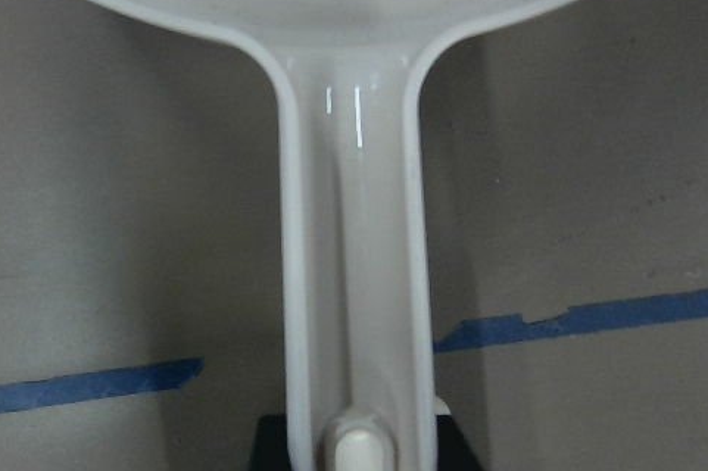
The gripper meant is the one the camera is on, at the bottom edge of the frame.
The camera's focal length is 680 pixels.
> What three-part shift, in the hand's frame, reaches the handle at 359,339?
0.1 centimetres right, 2.8 centimetres up, 0.5 centimetres forward
